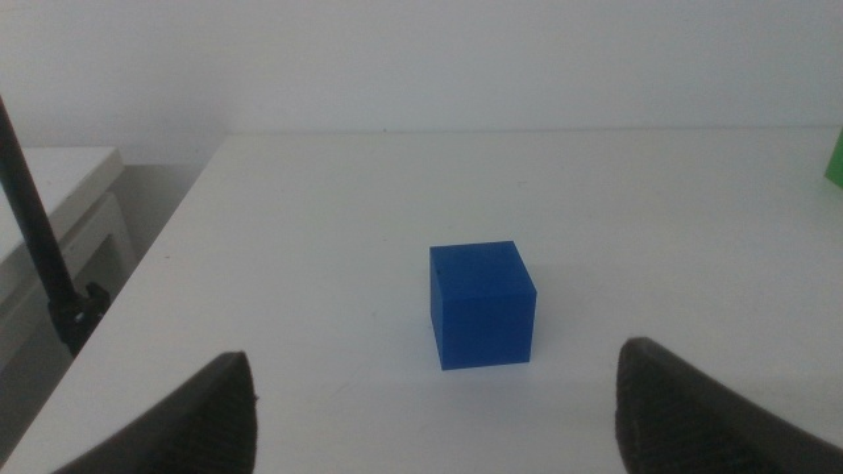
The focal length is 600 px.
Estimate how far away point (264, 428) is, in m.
0.304
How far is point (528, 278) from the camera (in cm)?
31.8
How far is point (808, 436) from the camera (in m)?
0.079
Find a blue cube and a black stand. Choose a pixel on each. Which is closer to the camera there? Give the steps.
Blue cube: at (481, 283), depth ≈ 31.5 cm
Black stand: at (77, 311), depth ≈ 46.5 cm
Depths: 31.5 < 46.5
Closer: blue cube
